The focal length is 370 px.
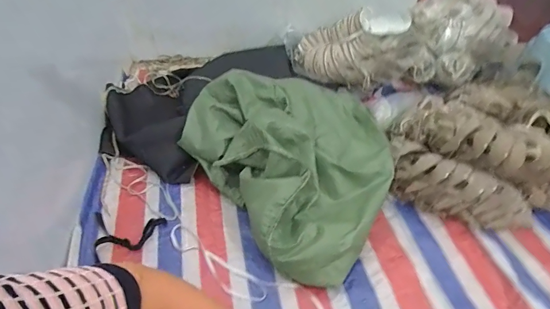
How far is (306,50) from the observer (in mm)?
1438

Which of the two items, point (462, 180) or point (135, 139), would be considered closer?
point (462, 180)

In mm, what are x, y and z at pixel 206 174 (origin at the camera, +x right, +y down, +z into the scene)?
(-209, 62, 1121)

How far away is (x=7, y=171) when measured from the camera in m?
0.83

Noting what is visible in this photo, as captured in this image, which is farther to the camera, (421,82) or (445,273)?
(421,82)

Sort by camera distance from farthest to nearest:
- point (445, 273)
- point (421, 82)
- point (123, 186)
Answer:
point (421, 82), point (123, 186), point (445, 273)

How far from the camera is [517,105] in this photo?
3.683 feet

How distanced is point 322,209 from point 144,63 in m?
0.95

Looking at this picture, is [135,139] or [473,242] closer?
[473,242]

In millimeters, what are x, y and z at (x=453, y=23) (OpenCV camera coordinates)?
(679, -500, 1393)

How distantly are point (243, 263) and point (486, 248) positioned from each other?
0.67 meters

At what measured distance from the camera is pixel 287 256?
0.89 m

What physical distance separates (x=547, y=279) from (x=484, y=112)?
21.48 inches

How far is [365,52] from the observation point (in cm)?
134.4

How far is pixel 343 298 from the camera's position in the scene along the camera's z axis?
90.1cm

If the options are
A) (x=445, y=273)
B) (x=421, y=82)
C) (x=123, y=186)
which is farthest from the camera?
(x=421, y=82)

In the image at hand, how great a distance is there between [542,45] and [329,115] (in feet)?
3.08

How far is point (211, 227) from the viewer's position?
3.438 feet

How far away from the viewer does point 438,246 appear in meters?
1.01

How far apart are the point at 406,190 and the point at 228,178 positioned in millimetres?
526

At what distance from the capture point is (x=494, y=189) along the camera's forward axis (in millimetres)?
984

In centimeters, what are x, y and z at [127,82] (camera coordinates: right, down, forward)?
(-55.7, -27.0, 138.2)

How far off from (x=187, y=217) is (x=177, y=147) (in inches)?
8.75
